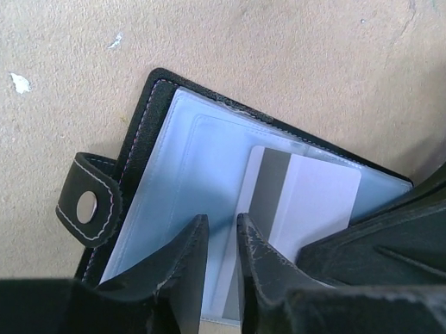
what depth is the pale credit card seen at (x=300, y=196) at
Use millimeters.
155 millimeters from the camera.
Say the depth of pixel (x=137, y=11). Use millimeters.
I'd estimate 129 millimeters.
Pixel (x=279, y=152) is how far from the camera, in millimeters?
The depth is 152 millimeters.
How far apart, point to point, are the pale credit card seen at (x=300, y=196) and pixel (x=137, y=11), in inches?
About 4.1 inches, straight-line.
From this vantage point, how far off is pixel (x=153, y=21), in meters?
The depth is 0.132 meters.
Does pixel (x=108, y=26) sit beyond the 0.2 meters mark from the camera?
no
